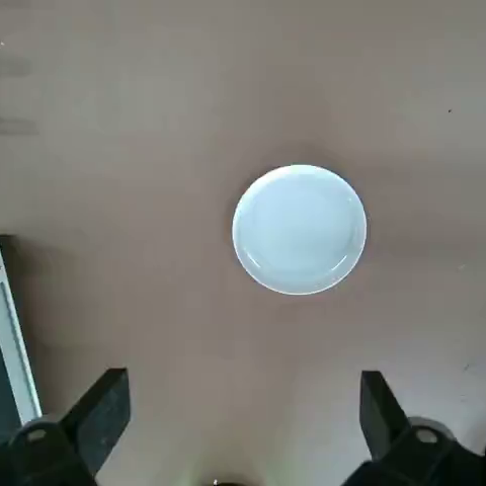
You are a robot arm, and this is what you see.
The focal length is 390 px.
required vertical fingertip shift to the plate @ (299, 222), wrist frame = 1.4 in up
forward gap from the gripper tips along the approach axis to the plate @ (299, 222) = 16.2 in
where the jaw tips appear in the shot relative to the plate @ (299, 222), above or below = below
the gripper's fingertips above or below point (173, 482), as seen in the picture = above
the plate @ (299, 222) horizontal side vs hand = right
